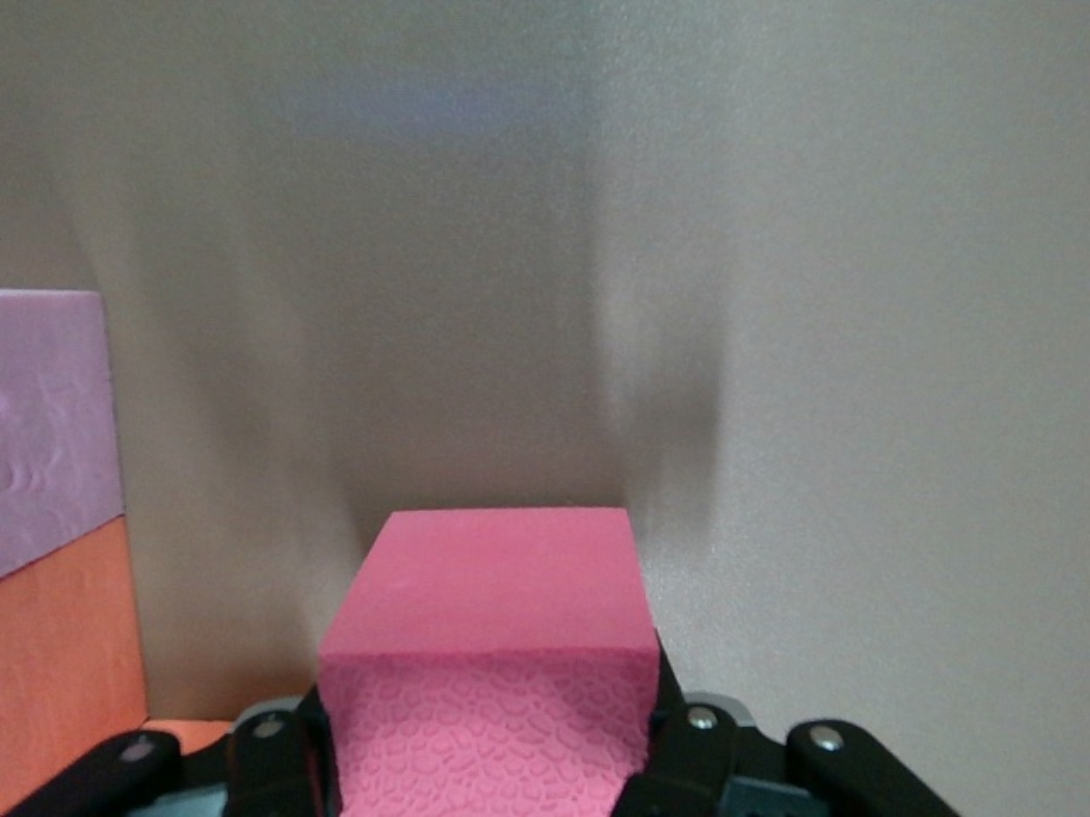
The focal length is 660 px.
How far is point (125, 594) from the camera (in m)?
0.18
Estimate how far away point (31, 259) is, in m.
0.17
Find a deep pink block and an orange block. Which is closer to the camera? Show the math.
Deep pink block: at (489, 651), depth: about 10.9 cm
Orange block: at (70, 637), depth: about 16.0 cm
Compare the depths: 10.9 < 16.0
Closer to the camera: deep pink block
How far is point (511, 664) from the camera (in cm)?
10.9
